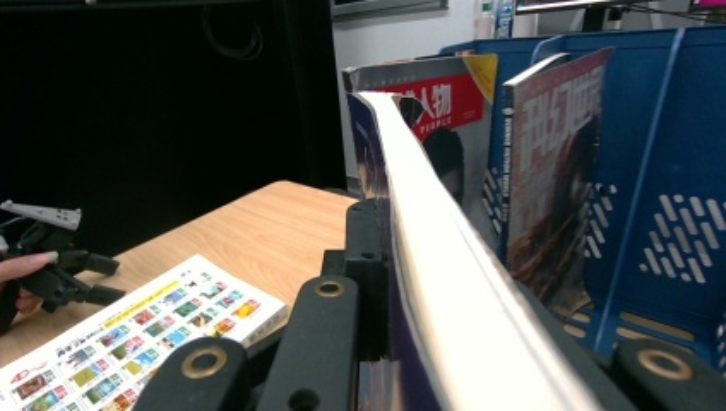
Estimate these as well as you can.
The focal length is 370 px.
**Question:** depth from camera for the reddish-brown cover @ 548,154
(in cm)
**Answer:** Roughly 25.0 cm from the viewpoint.

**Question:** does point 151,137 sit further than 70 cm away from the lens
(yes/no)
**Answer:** yes

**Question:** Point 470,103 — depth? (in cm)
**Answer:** About 36.8 cm from the camera.

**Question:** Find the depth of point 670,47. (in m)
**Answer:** Maybe 0.289 m.

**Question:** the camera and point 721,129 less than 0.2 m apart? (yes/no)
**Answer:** no

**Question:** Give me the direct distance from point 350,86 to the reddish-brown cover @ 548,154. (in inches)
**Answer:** roughly 5.5 in

